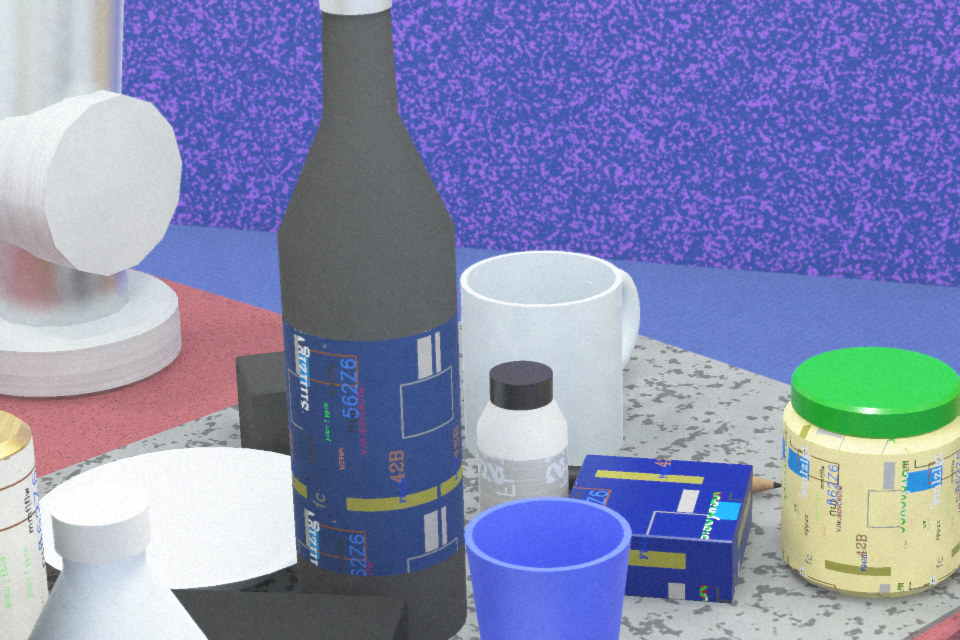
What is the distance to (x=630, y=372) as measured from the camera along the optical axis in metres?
1.363

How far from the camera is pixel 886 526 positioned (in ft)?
3.556

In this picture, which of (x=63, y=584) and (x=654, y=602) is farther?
(x=654, y=602)

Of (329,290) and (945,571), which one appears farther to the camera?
(945,571)

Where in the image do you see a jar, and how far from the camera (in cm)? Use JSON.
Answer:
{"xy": [872, 472], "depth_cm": 107.5}

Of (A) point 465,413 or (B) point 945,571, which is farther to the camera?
(A) point 465,413

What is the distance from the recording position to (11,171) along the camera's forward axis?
51.82 inches

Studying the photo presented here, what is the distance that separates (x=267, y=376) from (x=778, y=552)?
277 mm

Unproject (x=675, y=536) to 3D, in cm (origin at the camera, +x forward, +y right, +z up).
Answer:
(109.6, 8.9, -9.8)

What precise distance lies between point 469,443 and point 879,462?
0.265 m

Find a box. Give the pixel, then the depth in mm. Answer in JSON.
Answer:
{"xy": [675, 522], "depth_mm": 1110}

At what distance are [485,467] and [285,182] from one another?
263.1 cm

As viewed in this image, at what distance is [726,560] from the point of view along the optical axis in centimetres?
109.4

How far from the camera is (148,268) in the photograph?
3638 mm

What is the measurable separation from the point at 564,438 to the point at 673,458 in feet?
0.419

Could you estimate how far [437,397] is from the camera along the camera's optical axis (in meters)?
1.034

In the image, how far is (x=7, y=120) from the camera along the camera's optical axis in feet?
4.358

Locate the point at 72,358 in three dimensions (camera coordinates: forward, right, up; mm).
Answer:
(1343, -227, -21)

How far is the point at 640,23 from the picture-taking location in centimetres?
347.5
